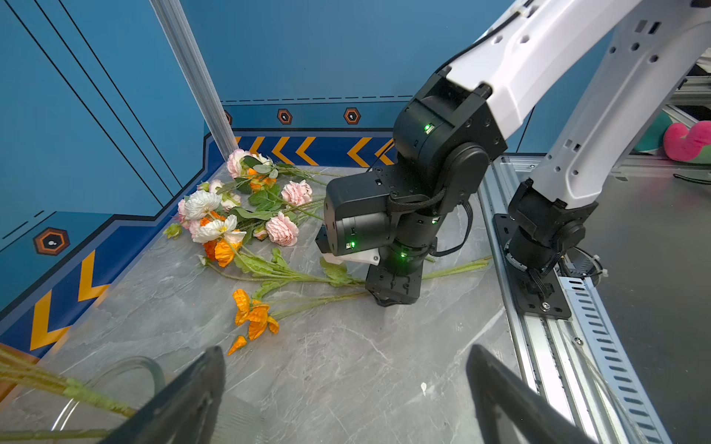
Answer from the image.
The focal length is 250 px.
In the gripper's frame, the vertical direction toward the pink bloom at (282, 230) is down.
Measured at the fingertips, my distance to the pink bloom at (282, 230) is 41.4 cm.
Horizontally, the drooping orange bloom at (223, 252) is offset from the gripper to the left.
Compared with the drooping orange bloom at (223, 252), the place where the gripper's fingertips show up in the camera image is lower.
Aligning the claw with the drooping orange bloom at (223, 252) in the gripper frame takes 20.7 cm to the left and 15.4 cm down.
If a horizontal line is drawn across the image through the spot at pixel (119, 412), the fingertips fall above it.
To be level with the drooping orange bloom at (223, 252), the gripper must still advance 29.8 cm.
